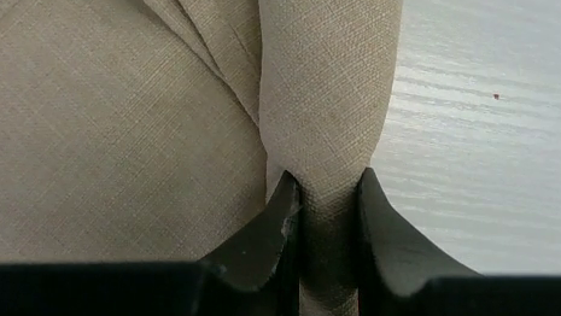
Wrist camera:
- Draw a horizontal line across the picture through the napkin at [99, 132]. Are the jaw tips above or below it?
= below
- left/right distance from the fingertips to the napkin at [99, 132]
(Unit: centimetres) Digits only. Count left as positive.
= +7
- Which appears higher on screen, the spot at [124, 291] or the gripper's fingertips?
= the gripper's fingertips
